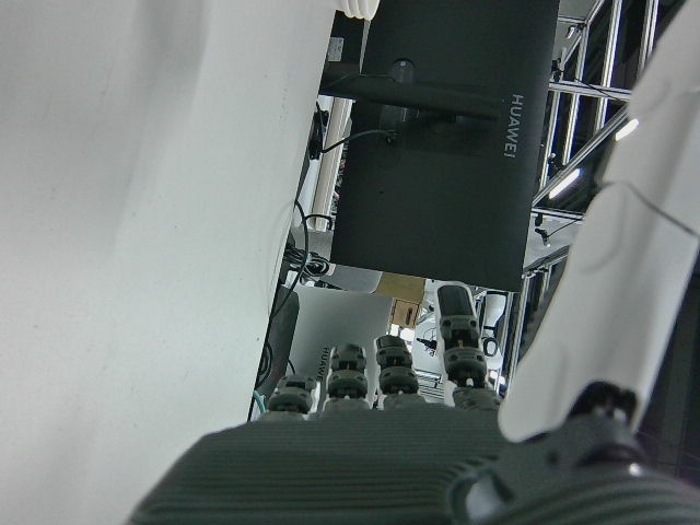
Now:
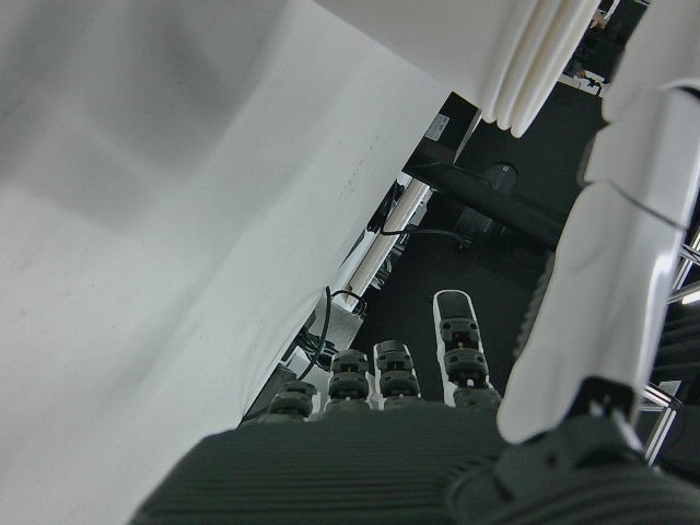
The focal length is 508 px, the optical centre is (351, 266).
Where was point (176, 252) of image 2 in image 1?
[194, 172]
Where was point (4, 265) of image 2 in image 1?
[121, 184]
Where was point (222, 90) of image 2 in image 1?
[188, 54]
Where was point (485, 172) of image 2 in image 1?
[388, 72]
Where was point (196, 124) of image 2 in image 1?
[181, 80]
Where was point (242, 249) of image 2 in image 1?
[229, 169]
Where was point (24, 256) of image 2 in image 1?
[127, 178]
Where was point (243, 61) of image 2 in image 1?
[194, 32]
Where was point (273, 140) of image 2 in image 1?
[225, 82]
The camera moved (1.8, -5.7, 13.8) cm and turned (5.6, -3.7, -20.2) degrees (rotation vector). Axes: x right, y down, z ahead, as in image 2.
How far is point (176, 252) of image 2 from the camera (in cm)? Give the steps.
In image 1: (194, 172)
Lens distortion: small
With the camera's turn undone = (194, 172) rotated by (-5.6, 3.7, 20.2) degrees = (263, 182)
Disparity in x = 263 - 176 = 87 px
Pixels from centre = 263 - 351 = -88 px
Depth = (focal length * move right - pixels from centre * move ahead) / disparity = (508 * 1.8 - (-88) * 13.8) / 87 = (914.4 - (-1214.4)) / 87 = 2128.8 / 87 = 24.5 cm
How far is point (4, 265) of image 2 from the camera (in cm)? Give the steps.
In image 1: (121, 184)
Lens distortion: small
With the camera's turn undone = (121, 184) rotated by (-5.6, 3.7, 20.2) degrees = (194, 169)
Disparity in x = 194 - 4 = 190 px
Pixels from centre = 194 - 351 = -157 px
Depth = (focal length * move right - pixels from centre * move ahead) / disparity = (508 * 1.8 - (-157) * 13.8) / 190 = (914.4 - (-2166.6)) / 190 = 3081 / 190 = 16.2 cm
